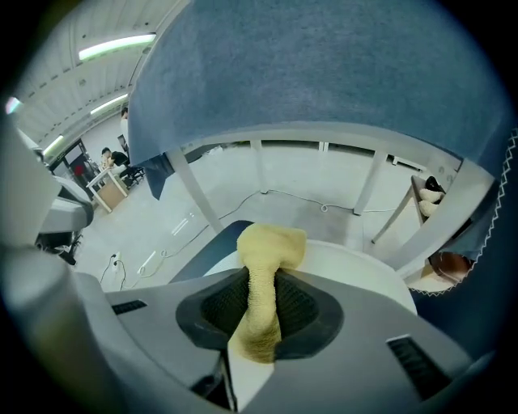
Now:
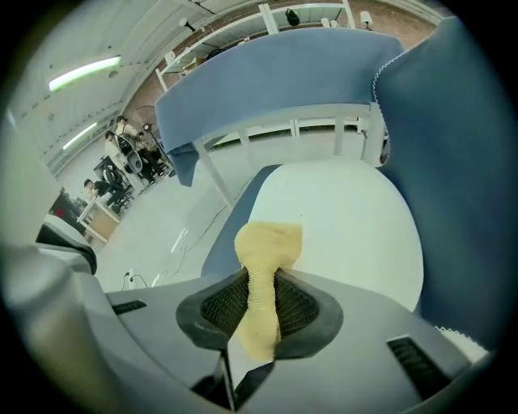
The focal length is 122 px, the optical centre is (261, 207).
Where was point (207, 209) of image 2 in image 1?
[201, 215]
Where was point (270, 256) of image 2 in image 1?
moved
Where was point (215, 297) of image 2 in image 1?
on the gripper
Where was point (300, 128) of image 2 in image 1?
[330, 144]
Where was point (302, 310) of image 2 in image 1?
on the gripper
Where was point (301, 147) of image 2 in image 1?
[326, 165]
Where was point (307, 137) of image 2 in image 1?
[335, 155]
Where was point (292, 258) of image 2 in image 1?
moved
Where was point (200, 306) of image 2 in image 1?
on the gripper
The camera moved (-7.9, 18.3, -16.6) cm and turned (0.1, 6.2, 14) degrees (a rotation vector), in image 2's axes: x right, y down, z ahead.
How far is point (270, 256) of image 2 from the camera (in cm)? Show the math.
In image 1: it moved, so can't triangulate
Estimated depth ≈ 10.8 cm
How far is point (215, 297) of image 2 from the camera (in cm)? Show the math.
In image 1: it moves with the camera, so can't triangulate
Estimated depth ≈ 6.3 cm
